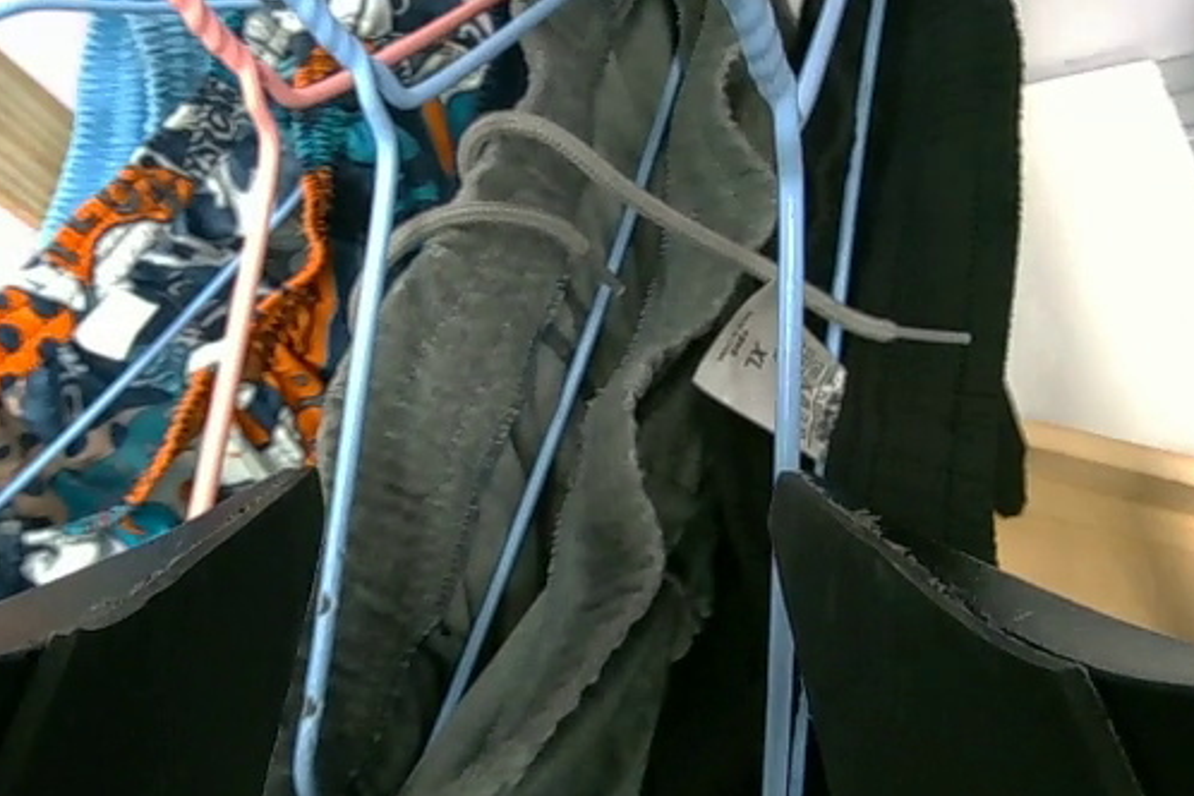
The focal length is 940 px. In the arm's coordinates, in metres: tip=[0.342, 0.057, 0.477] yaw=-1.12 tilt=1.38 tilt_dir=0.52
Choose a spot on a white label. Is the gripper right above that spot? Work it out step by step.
White label: at (737, 372)
Spot straight below the gripper: (675, 589)
Error right in the picture ≈ 0.019 m
Error up in the picture ≈ 0.061 m
Picture right, in the arm's axes = (cos(yaw), sin(yaw)) = (cos(-1.12), sin(-1.12)) = (0.436, -0.900)
Picture up, in the arm's axes = (-sin(yaw), cos(yaw)) = (0.900, 0.436)
Move = error right × picture right + error up × picture up = 0.019 × (0.436, -0.900) + 0.061 × (0.900, 0.436) = (0.063, 0.009) m
New position = tip + move = (0.342, 0.057) + (0.063, 0.009) = (0.405, 0.066) m
Length of the move = √(0.063² + 0.009²) = 0.064 m
Lined up (within 0.02 m)? 0.064 ≥ 0.02, so no
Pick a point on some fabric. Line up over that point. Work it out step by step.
Fabric: at (588, 595)
Spot straight below the gripper: (675, 589)
Error right in the picture ≈ -0.022 m
Error up in the picture ≈ 0.000 m
Picture right, in the arm's axes = (cos(yaw), sin(yaw)) = (cos(-1.12), sin(-1.12)) = (0.436, -0.900)
Picture up, in the arm's axes = (-sin(yaw), cos(yaw)) = (0.900, 0.436)
Move = error right × picture right + error up × picture up = -0.022 × (0.436, -0.900) + 0.000 × (0.900, 0.436) = (-0.010, 0.020) m
New position = tip + move = (0.342, 0.057) + (-0.010, 0.020) = (0.332, 0.077) m
Length of the move = √((-0.010)² + 0.020²) = 0.022 m
Lined up before moving (within 0.02 m)? 0.022 ≥ 0.02, so no
